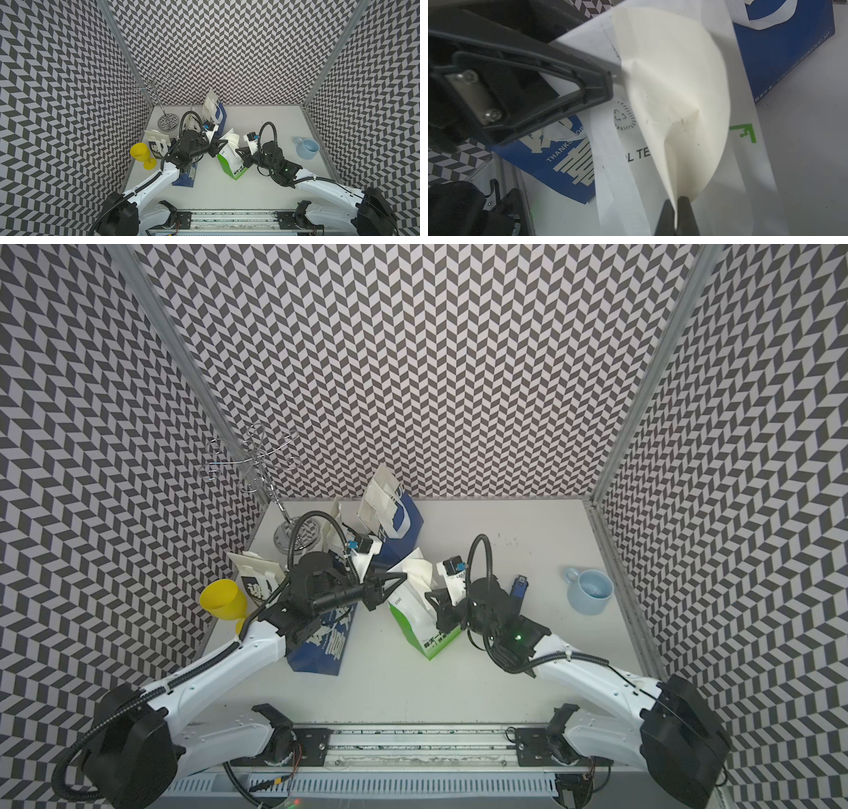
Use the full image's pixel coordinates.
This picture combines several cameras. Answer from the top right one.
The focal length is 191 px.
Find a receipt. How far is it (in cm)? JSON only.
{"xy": [673, 98], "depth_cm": 8.9}
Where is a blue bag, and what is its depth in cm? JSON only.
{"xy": [791, 44], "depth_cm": 29.3}
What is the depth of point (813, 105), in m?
0.29
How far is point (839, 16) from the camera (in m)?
0.39
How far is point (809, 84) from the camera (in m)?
0.31
